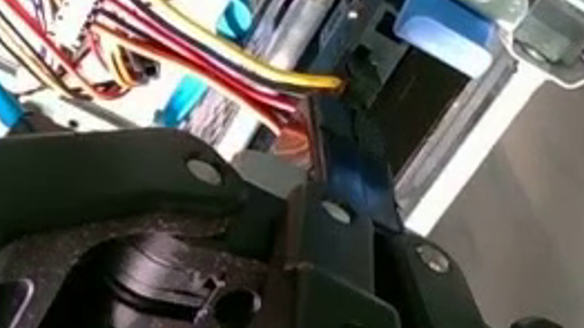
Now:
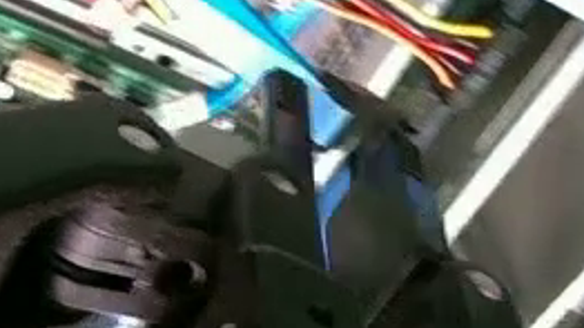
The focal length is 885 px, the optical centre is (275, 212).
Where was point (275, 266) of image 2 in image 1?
on the gripper
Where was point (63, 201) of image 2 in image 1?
on the gripper
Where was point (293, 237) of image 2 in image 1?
on the gripper
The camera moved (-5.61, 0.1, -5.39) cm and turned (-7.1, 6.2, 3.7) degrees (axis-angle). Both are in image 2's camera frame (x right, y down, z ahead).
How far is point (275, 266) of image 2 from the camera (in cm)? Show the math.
Same point in image 1: it moves with the camera, so can't triangulate
Depth by eye ≈ 9.6 cm
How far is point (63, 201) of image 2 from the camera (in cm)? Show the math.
Same point in image 1: it moves with the camera, so can't triangulate
Depth by eye ≈ 9.6 cm
